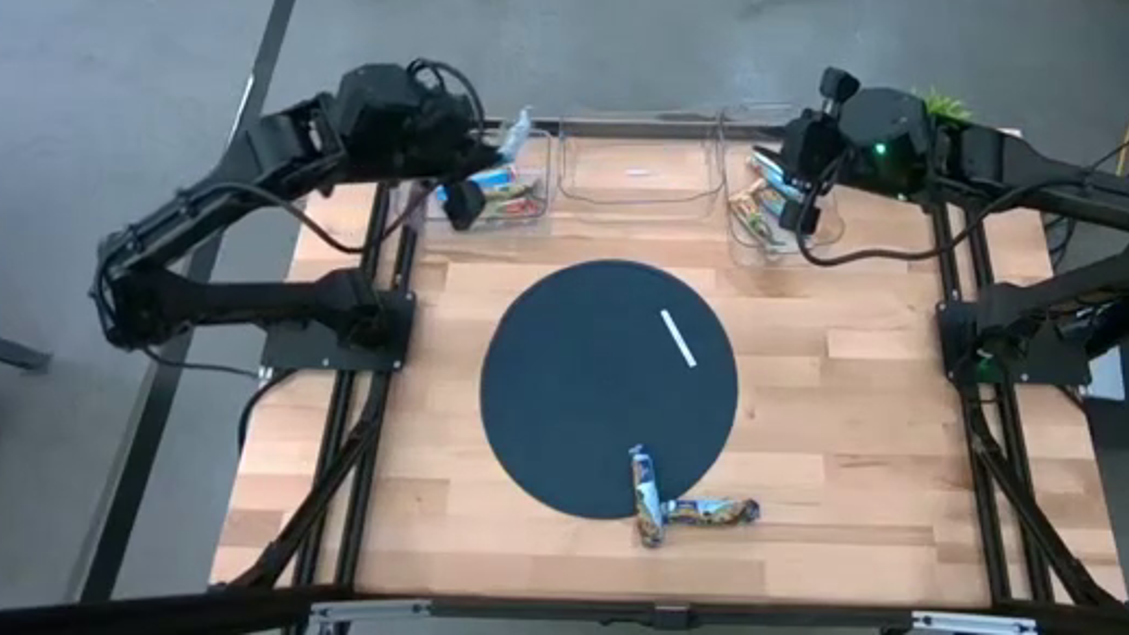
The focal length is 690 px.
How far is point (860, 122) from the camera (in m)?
0.636
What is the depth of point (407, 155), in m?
0.722
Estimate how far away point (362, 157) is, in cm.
69.5
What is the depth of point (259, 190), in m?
0.641
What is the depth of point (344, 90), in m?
0.633
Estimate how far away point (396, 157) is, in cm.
72.3
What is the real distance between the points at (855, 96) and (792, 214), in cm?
14.8
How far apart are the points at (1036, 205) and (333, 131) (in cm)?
67.6
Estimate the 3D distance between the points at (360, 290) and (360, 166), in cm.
28.5
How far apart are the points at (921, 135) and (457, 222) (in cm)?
48.2
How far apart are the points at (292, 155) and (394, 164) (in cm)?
10.7
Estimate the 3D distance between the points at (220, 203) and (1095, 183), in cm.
81.8
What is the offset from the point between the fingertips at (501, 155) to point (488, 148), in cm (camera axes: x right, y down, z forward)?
-1.1, -0.5, -2.0
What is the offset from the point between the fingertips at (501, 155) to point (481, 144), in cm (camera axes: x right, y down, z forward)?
-1.7, -1.0, -2.6
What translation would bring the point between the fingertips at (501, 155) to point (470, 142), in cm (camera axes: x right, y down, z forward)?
-2.7, -1.0, -4.0
